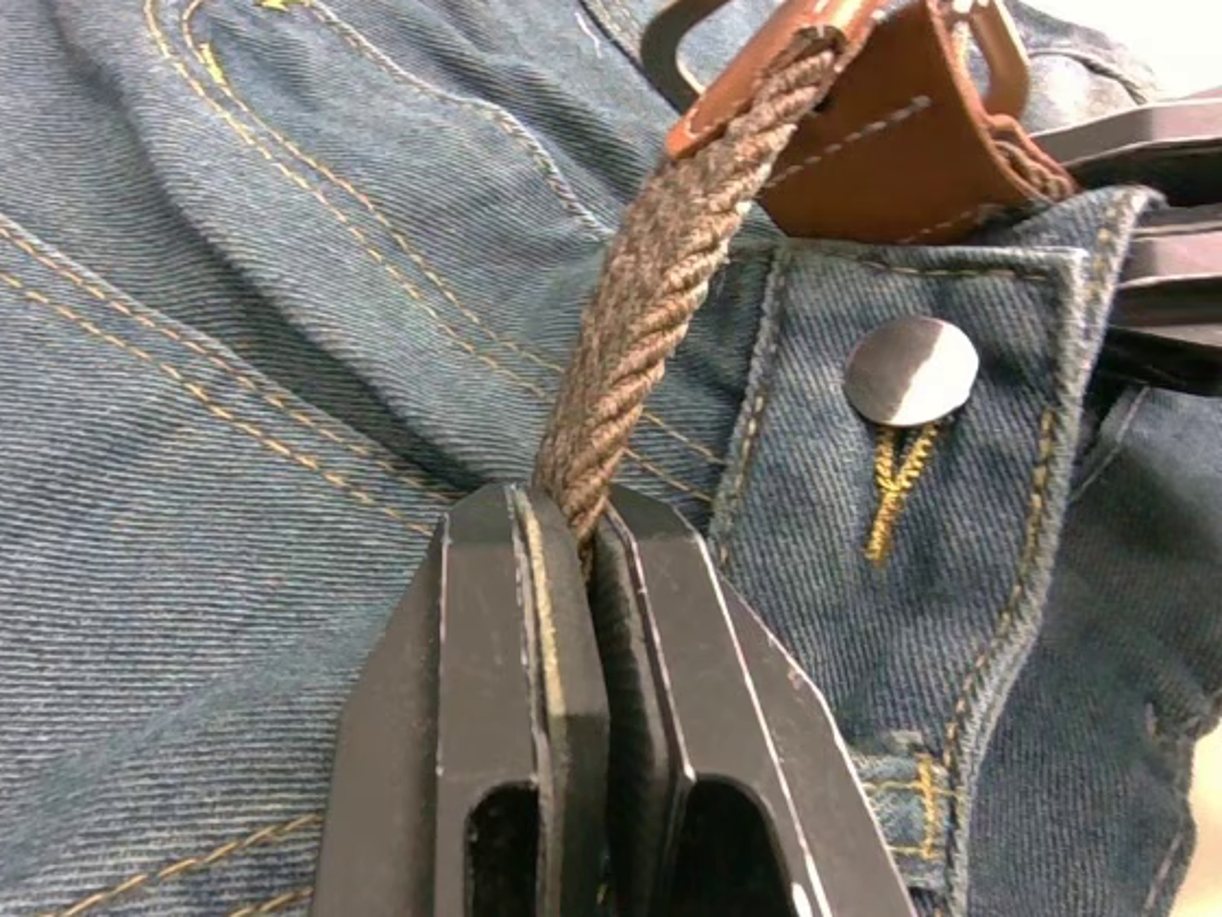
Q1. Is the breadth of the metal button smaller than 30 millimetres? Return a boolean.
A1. true

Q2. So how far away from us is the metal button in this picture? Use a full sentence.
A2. The metal button sits 112 millimetres from the camera.

